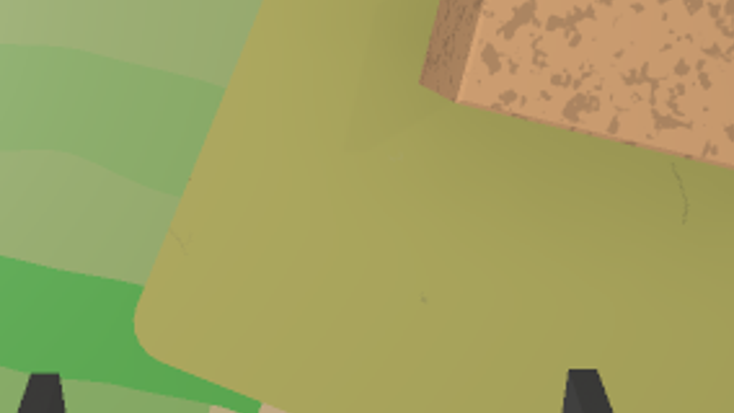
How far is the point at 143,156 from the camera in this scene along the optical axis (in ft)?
0.772

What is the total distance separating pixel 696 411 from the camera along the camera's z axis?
256mm

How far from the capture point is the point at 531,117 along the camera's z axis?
18.8 cm

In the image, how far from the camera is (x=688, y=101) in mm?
190

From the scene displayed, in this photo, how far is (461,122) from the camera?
0.240m
